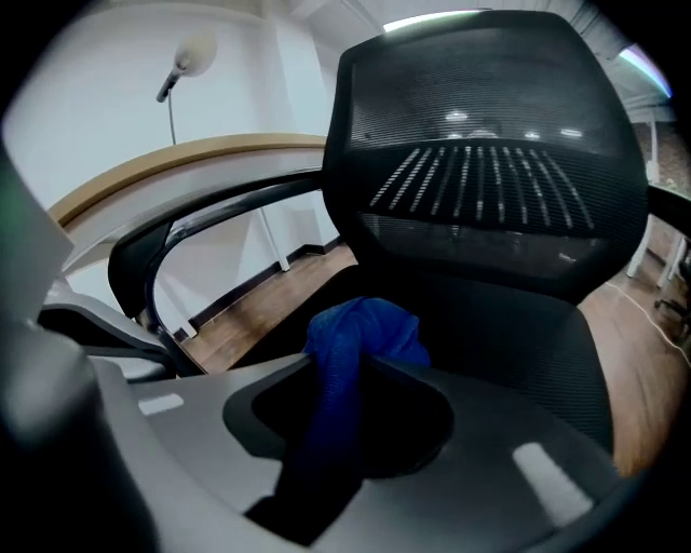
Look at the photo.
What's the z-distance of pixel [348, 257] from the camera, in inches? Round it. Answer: 59
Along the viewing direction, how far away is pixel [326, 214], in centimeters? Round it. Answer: 152
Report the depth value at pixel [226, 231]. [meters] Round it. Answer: 1.06
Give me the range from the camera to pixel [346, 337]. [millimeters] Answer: 96
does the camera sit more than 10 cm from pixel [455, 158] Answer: yes
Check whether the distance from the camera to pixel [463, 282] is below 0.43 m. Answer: yes
